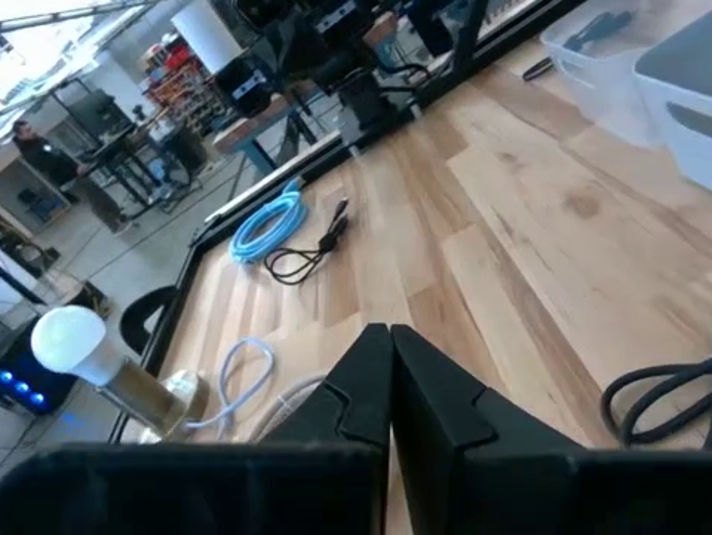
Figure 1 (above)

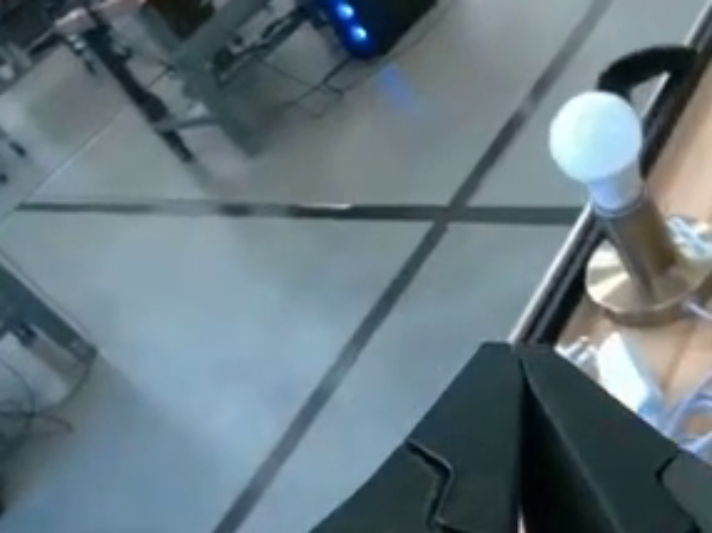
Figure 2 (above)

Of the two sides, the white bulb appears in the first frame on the left.
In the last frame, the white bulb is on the right.
